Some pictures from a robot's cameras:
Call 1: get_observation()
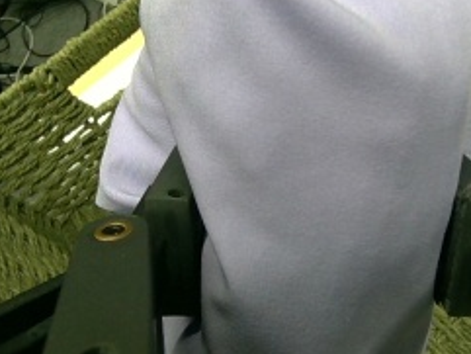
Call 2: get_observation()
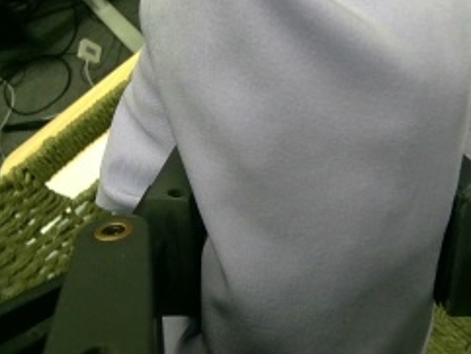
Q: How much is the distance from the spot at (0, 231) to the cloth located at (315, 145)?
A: 0.268 m
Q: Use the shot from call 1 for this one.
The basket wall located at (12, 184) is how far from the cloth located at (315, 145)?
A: 0.274 m
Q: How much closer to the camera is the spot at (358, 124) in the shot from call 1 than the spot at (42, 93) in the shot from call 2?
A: 1.480 m
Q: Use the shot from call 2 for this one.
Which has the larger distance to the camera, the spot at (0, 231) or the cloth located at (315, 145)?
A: the spot at (0, 231)
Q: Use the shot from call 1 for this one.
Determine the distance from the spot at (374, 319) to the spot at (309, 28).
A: 0.053 m
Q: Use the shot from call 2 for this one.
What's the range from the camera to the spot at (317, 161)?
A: 0.069 m
